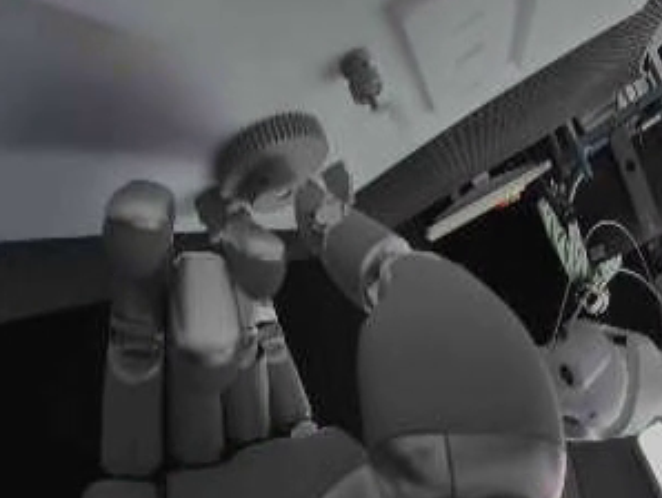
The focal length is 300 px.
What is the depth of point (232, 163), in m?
0.13
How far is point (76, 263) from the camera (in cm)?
15.4
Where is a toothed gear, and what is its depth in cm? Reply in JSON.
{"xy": [261, 165], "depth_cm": 13.5}
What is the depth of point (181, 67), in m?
0.08
